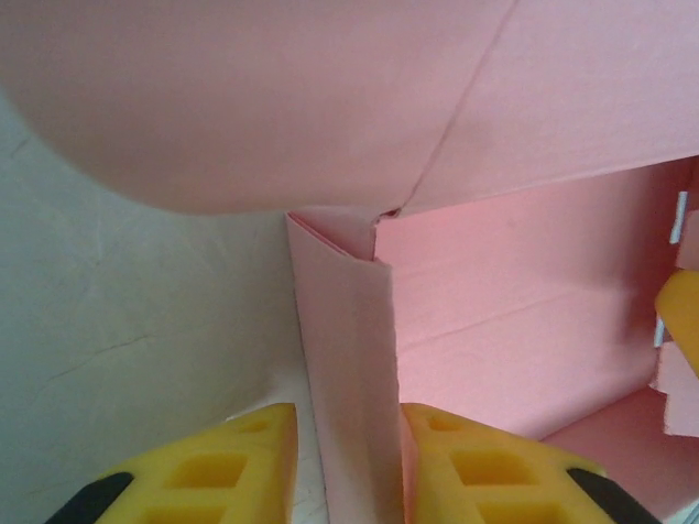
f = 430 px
<question>Is the camera closer to the surface at x=363, y=461 than to the surface at x=319, y=456? Write 1 for yes and 0 for no.</question>
<answer>1</answer>
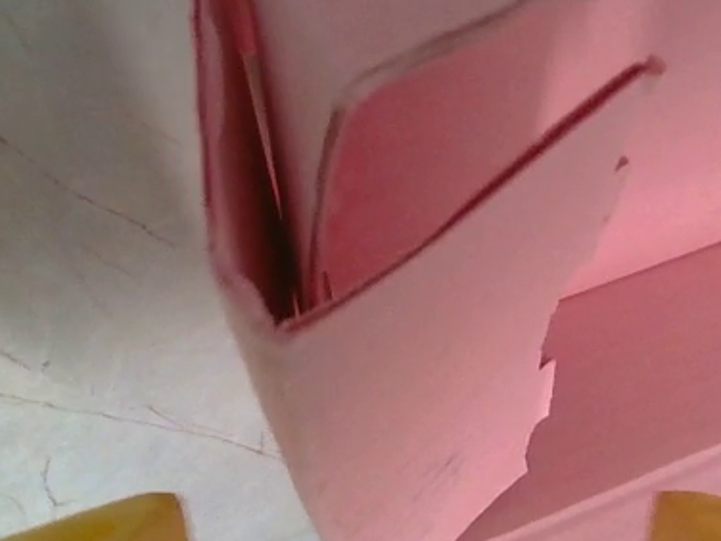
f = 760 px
<question>Is the camera closer to the surface at x=0, y=45 than to the surface at x=66, y=350? Write 1 for yes and 0 for no.</question>
<answer>1</answer>
